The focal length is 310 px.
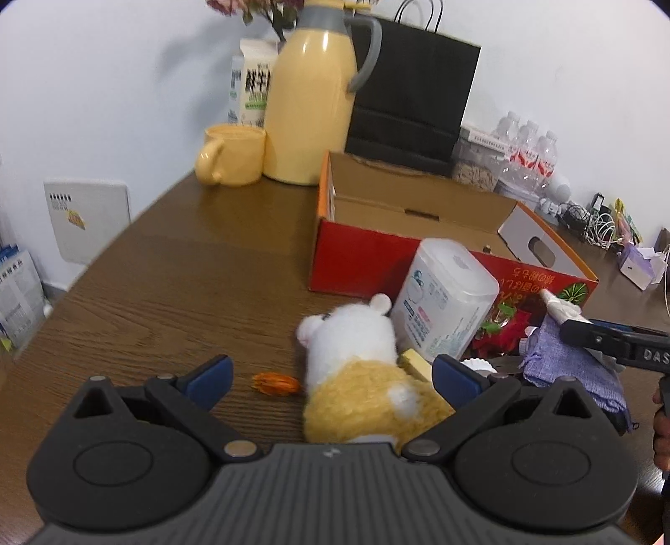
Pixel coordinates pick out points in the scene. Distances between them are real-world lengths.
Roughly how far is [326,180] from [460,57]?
0.43 metres

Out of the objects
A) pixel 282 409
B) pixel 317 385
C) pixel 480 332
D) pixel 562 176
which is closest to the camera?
pixel 317 385

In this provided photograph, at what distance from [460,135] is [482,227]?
206mm

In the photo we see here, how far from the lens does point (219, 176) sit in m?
0.42

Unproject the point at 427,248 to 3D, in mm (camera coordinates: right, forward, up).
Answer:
(65, 207, 21)

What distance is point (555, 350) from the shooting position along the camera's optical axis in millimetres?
192

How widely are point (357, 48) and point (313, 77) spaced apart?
0.18m

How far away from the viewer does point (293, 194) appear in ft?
1.45

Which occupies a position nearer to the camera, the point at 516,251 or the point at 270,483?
the point at 270,483

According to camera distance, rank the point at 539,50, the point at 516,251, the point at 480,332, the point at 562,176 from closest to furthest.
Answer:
the point at 480,332 → the point at 516,251 → the point at 539,50 → the point at 562,176

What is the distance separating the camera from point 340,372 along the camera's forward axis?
148mm

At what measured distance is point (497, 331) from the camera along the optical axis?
225mm

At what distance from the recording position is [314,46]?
356mm

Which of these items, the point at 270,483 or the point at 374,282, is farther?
the point at 374,282

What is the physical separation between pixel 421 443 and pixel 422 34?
64.1cm

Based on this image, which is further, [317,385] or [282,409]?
[282,409]

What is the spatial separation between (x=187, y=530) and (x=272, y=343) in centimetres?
19.0

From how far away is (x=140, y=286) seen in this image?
9.38 inches

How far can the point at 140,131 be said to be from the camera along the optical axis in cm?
64.7

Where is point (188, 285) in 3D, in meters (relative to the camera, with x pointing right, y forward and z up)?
(-0.126, 0.252, -0.005)

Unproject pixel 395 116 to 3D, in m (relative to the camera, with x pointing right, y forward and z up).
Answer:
(0.120, 0.538, 0.315)

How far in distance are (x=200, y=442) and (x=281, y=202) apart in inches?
14.97

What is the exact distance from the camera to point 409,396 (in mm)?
131
